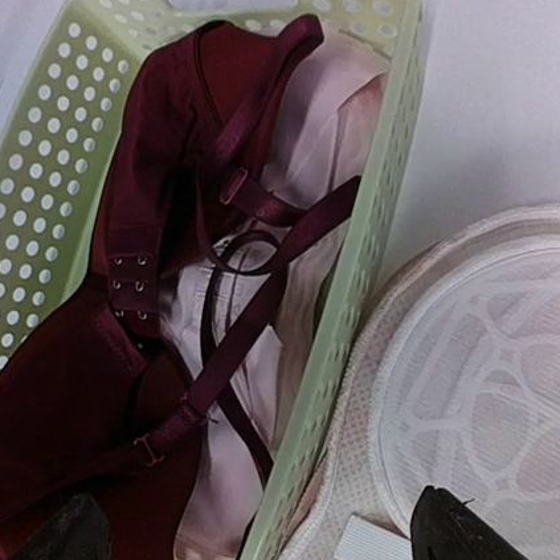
Please say whether the pale pink garment near 335,92 appears left or right of the basket near 17,264 in the photo. Answer: right
Relative to the photo, should the pale pink garment near 335,92 be pushed down or up so it arrives at the basket near 17,264? Answer: down
do the fingertips overshoot the basket near 17,264 when the gripper goes 30cm forward? Reply YES or NO. Answer: YES
